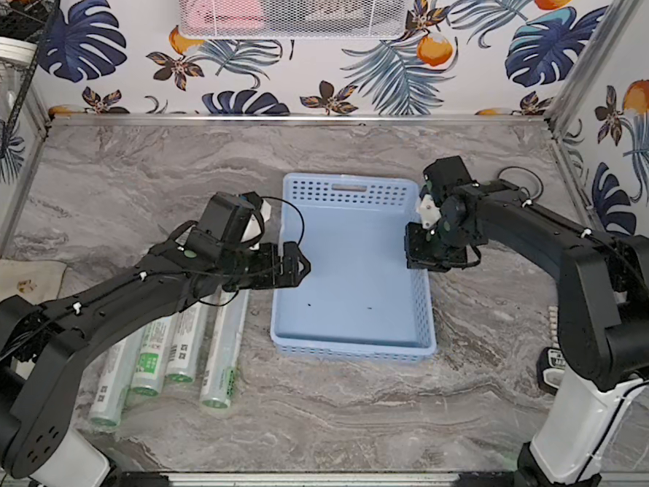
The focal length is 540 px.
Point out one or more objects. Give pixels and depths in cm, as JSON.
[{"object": "white bowl in basket", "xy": [9, 47], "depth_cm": 81.5}]
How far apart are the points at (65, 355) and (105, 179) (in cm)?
72.5
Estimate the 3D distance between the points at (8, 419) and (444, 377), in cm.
66.8
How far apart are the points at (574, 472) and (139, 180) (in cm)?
87.5
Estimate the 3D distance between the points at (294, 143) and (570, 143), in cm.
62.9
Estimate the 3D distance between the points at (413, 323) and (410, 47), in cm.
55.6
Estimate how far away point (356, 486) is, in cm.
78.2
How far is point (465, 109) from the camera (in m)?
1.282
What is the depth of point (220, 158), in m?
1.175
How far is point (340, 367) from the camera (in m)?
0.886
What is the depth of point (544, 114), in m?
1.282
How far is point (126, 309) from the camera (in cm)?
54.1
